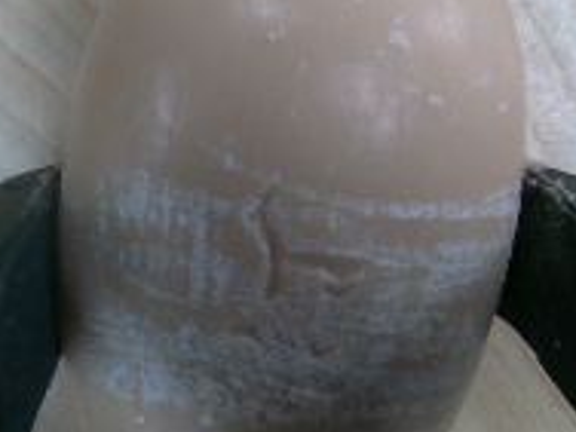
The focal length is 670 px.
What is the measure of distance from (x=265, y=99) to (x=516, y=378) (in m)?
0.077

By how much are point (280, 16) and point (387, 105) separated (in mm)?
13

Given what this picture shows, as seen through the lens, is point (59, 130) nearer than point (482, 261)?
No

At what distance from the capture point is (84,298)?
2.90 inches

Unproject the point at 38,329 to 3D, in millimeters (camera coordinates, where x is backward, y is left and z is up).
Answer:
(-74, 28, -13)

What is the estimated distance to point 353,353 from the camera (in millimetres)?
72

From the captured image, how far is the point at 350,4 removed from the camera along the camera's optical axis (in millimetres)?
63

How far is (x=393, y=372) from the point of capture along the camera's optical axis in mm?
74

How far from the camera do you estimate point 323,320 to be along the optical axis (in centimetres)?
7.0

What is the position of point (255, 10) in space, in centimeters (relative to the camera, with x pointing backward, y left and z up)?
(-6.2, 0.3, 1.9)

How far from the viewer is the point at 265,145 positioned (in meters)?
0.064

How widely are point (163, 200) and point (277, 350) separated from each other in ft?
0.066

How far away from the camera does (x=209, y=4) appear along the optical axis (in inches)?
2.47

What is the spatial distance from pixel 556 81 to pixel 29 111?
7.6 centimetres

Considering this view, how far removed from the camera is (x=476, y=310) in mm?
76

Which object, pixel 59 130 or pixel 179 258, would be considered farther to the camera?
pixel 59 130

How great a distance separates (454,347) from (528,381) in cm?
4.8

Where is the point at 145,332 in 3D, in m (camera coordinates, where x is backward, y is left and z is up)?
(-0.071, 0.015, -0.012)

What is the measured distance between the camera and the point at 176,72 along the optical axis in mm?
63
